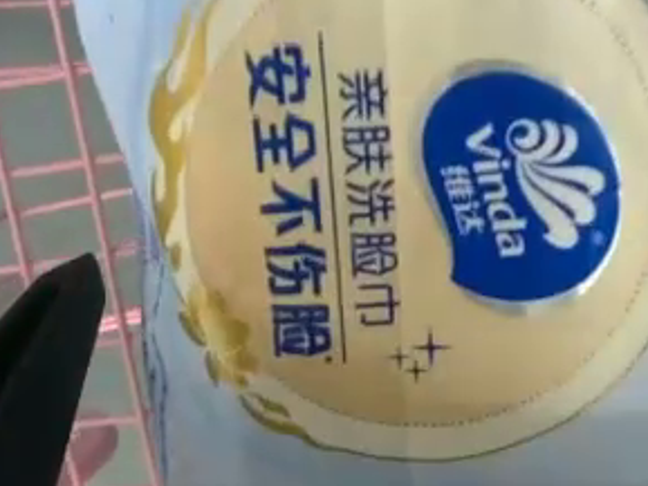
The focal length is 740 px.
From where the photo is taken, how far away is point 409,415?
0.076 meters

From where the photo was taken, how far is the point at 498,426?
75 mm

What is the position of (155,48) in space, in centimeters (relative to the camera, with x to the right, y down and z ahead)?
(-1.7, -2.0, 7.9)

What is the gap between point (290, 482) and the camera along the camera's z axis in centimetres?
8.1

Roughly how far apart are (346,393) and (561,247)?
0.086 feet

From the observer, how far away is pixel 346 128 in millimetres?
73

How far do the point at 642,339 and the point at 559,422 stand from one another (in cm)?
1.2

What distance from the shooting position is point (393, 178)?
0.073m

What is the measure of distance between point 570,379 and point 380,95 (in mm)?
34

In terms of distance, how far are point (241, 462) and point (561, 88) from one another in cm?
5.1

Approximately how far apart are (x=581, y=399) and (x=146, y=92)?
55 mm

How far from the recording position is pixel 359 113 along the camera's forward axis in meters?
0.073

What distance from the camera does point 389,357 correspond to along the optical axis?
7.6 centimetres

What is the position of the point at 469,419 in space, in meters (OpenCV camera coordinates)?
(0.015, 0.018, 0.076)

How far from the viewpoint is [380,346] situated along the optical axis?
76mm

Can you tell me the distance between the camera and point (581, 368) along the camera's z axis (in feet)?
0.243

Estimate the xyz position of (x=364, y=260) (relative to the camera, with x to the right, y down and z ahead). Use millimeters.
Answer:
(4, 2, 75)
